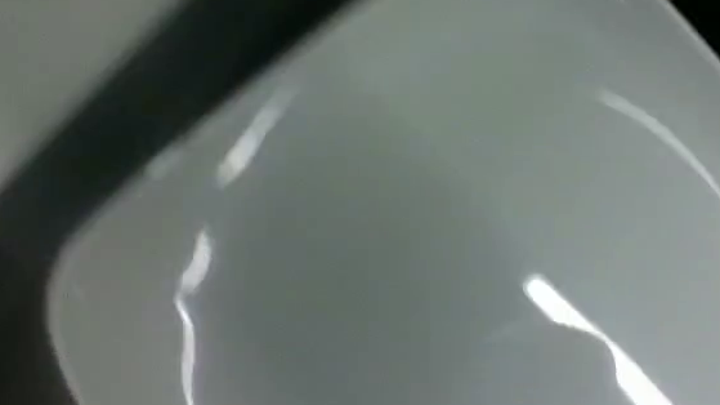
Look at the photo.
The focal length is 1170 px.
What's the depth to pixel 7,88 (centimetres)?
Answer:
39.7 cm.
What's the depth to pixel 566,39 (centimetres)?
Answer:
40.5 cm.
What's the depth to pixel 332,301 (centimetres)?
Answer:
38.7 cm.
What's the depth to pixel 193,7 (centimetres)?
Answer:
40.4 cm.
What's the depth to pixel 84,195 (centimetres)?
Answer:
39.1 cm.
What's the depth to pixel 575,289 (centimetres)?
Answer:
39.0 cm.
